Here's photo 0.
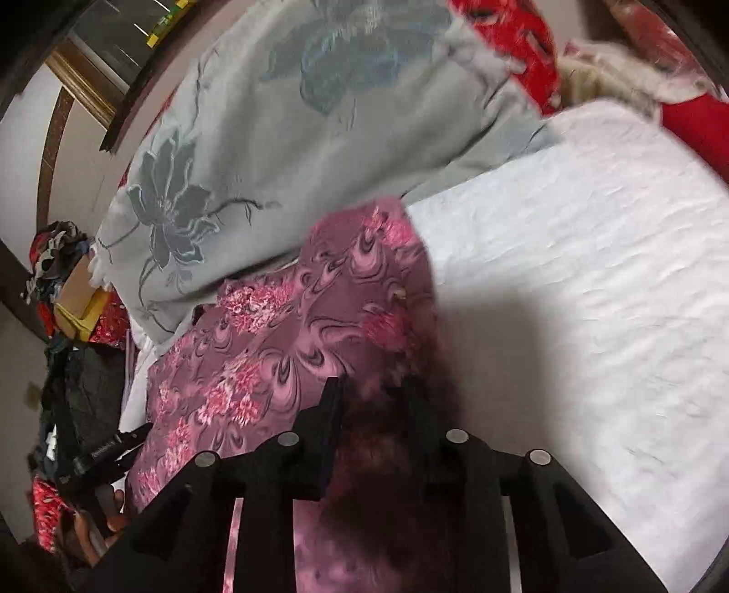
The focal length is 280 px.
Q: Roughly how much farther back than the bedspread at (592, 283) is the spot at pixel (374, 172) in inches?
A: 4.1
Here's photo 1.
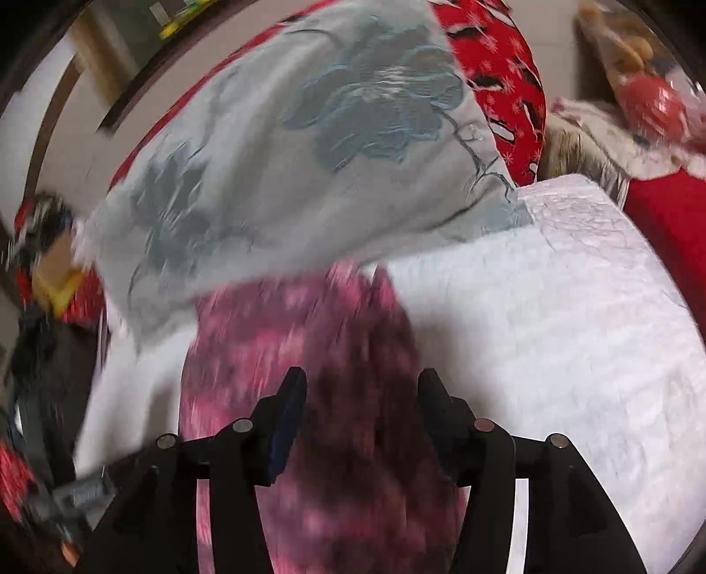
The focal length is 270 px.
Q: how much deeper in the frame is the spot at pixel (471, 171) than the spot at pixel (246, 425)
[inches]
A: 5.3
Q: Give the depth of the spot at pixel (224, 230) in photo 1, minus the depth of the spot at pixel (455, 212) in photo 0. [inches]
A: 2.9
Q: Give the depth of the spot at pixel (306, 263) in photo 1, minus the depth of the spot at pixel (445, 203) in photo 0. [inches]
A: 3.1
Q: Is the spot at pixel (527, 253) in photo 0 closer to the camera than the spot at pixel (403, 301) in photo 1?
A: Yes
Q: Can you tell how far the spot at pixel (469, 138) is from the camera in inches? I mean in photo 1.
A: 7.7
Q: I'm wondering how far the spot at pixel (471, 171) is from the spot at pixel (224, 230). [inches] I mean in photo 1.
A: 9.7
